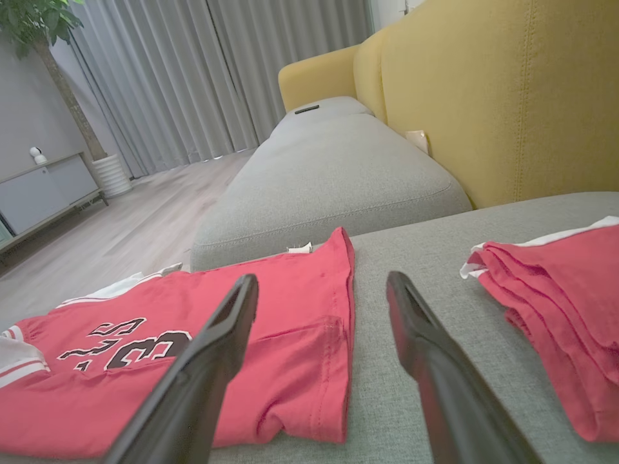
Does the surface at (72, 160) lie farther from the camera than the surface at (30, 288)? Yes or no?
Yes

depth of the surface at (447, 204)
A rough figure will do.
56 cm

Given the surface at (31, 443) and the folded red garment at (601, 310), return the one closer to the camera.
The folded red garment at (601, 310)

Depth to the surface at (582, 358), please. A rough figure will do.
14 cm

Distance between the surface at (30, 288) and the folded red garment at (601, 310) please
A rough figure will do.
213 cm

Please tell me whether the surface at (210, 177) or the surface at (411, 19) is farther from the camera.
The surface at (210, 177)

